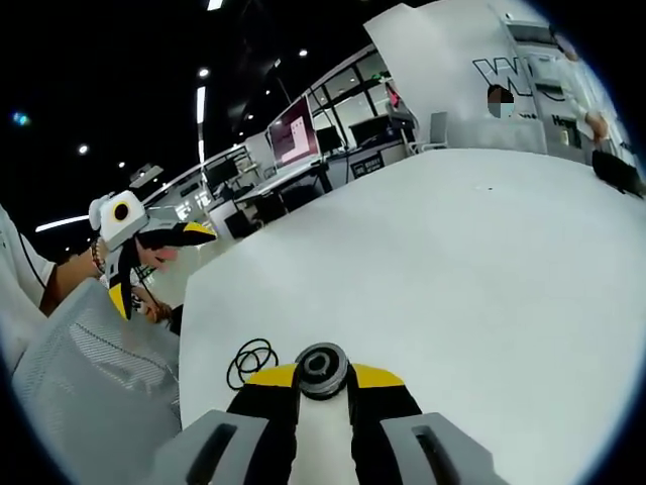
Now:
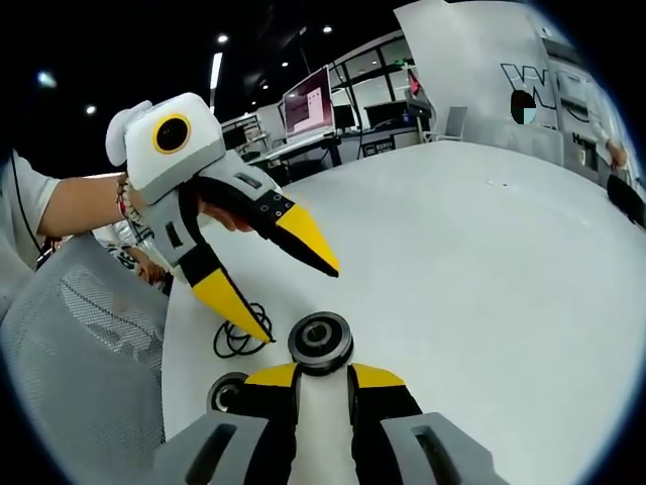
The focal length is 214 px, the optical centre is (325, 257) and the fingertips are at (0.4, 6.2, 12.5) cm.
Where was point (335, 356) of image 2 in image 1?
[333, 382]
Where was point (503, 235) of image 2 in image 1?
[491, 242]
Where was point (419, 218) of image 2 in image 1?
[407, 238]
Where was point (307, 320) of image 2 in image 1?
[308, 351]
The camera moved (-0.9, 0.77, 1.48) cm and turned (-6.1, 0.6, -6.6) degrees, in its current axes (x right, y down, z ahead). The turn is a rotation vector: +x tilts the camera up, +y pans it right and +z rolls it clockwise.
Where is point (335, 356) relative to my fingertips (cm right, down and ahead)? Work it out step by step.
Match in image 1: (333, 382)
Lens distortion: large, but it mostly cancels out here
Corrected for the turn = (333, 382) rotated by (6.1, -0.6, 6.6) degrees = (318, 353)
Shift in x = 318 - 335 = -17 px
Pixels from centre = 318 - 325 = -7 px
Depth = (focal length * move right - pixels from centre * move ahead) / shift = (214 * (-0.9) - (-7) * 1.48) / (-17) = (-192.6 - (-10.36)) / (-17) = -182.24 / (-17) = 10.7 cm
Right of the camera: about 0.6 cm
Down from the camera: about 5.3 cm
From the fingertips = (right, down, depth) - fingertips = (0.6, 5.3, 10.7) - (0.4, 6.2, 12.5) = (0.2, -0.9, -1.8) cm
Is that point where the fingertips would close? yes
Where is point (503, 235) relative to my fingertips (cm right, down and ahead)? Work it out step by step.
Match in image 1: (491, 242)
Lens distortion: too large to triangulate
Estimated depth: about 18.5 cm
Right of the camera: about 20.9 cm
Down from the camera: about -2.5 cm
From the fingertips = (right, down, depth) - fingertips = (20.9, -2.5, 18.5) - (0.4, 6.2, 12.5) = (20.5, -8.7, 6.0) cm
Is that point where the fingertips would close? no
